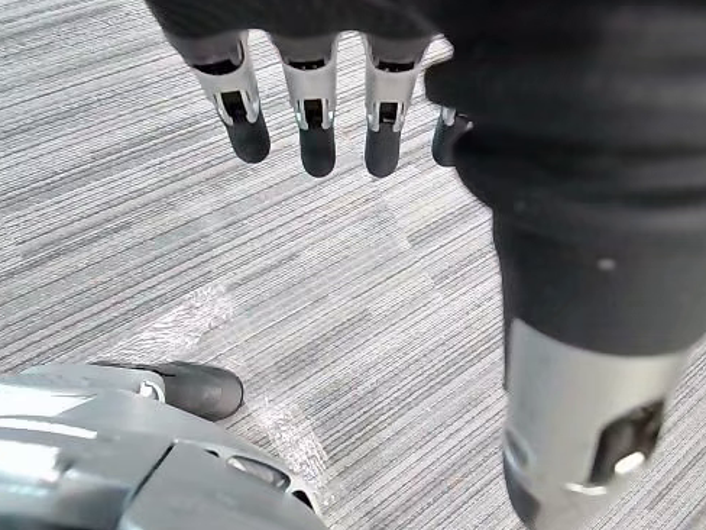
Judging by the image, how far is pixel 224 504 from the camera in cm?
15.1

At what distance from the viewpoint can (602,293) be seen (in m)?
0.06

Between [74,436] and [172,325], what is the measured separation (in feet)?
1.12

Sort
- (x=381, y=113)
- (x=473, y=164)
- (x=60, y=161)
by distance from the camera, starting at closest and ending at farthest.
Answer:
(x=473, y=164), (x=381, y=113), (x=60, y=161)

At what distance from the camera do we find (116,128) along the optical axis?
515mm

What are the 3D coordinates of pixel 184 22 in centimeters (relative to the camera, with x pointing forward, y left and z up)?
(8.7, 3.3, 4.7)

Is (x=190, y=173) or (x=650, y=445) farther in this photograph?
(x=190, y=173)

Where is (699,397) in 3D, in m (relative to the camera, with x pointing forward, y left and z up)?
(0.669, -0.542, -0.207)

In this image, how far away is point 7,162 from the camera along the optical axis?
484 mm

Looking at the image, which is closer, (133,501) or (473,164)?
(473,164)

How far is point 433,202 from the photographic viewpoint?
61.4 centimetres

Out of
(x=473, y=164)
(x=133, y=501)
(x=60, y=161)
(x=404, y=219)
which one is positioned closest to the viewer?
(x=473, y=164)

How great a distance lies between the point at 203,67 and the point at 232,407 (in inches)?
17.18

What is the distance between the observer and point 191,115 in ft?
1.77

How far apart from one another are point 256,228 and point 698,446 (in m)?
0.73

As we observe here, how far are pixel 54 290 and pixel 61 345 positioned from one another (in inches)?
2.34

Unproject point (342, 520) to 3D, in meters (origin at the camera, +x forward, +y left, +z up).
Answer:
(0.510, 0.013, -0.301)

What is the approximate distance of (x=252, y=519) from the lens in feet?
0.49

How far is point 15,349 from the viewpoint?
0.46 m

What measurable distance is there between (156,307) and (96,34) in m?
0.33

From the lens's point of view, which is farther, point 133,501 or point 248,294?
point 248,294

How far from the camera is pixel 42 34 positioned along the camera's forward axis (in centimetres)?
50.7

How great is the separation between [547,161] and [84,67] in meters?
0.60
